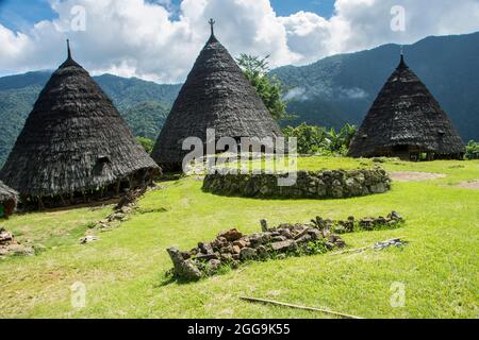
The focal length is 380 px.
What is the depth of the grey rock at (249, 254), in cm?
591.0
